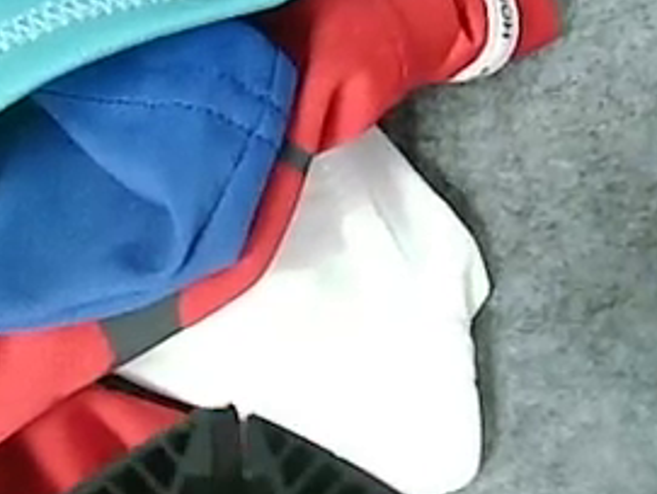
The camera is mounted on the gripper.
[request] Work out how far the point at (x=391, y=270) is from the point at (x=469, y=47). Report lengths in centimeters. Return JSON.
[reply] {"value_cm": 5.0}
[request] The point at (x=120, y=289) from the point at (x=149, y=47), distance? Report lengths in centimeters. Return JSON.
[reply] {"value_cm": 4.3}
[request] What's the distance from my viewpoint to the point at (x=149, y=47)? Report lengths in centimeters. Return JSON.
[reply] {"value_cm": 19.0}
[request] How far into the scene is the point at (x=120, y=289), counting from the camera? Report lengths in centimeters. Return JSON.
[reply] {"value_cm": 19.0}
[request] Work out how far the point at (x=280, y=468) is from the camera's viewpoint. Report lengths in centimeters. Return JSON.
[reply] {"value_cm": 11.9}
[request] depth of the point at (x=391, y=270)
Report lengths in centimeters. Return JSON.
[reply] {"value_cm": 23.9}
